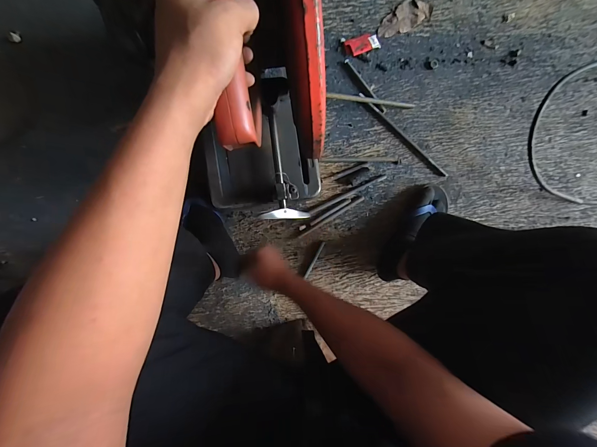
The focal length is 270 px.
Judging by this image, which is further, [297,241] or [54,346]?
[297,241]

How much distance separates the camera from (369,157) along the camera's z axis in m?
0.680

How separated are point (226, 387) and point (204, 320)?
1.151 feet

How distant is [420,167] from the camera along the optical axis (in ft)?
2.227

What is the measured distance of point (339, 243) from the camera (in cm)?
68.8

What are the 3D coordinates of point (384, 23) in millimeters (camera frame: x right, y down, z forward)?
(214, -500, 667)

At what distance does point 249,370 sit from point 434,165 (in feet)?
2.039

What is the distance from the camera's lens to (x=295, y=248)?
0.684 meters

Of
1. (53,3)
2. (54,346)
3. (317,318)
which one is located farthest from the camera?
(53,3)

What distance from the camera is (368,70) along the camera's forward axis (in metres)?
0.673

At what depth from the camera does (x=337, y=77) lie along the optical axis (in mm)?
671

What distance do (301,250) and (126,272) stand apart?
1.744 ft

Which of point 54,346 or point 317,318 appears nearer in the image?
point 54,346

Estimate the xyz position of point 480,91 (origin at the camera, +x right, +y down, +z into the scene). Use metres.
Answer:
(0.466, -0.337, 0.683)

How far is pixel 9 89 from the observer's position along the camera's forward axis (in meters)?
0.653

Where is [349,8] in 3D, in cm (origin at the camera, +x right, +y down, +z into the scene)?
(12.6, -53.8, 66.9)

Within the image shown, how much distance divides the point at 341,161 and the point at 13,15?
841mm

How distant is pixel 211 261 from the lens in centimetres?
53.1

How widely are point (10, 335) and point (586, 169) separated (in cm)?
107.2

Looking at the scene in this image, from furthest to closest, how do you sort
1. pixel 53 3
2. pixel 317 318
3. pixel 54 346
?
pixel 53 3 > pixel 317 318 > pixel 54 346

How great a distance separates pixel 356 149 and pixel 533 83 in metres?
0.483

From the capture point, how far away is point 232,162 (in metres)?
0.607
